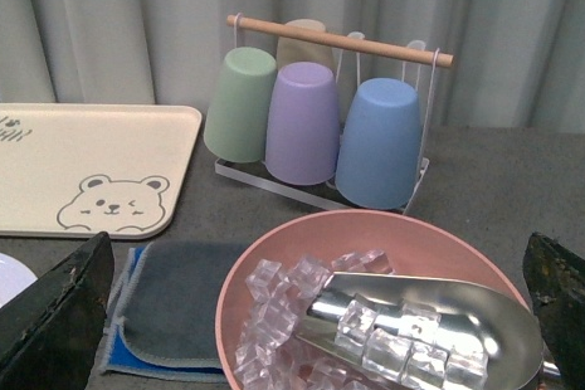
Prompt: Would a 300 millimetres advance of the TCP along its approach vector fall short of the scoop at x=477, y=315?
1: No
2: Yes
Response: 1

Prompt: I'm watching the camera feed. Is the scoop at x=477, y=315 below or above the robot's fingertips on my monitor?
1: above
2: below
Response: 2

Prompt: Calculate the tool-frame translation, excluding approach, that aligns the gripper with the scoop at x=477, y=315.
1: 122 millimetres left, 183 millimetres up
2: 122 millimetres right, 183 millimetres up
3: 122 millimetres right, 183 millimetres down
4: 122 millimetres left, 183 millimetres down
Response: 3

